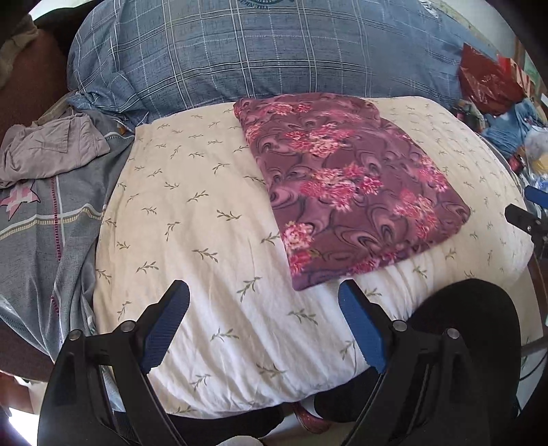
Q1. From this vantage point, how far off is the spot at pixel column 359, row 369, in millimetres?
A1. 145 millimetres

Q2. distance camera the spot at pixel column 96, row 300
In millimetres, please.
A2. 158 millimetres

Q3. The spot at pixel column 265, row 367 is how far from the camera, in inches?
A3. 5.7 inches

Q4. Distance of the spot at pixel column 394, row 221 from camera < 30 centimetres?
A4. Yep

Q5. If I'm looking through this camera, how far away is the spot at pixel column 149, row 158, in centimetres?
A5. 29.3 centimetres

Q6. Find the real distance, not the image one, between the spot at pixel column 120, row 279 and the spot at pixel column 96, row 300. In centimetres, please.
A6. 4.0 centimetres

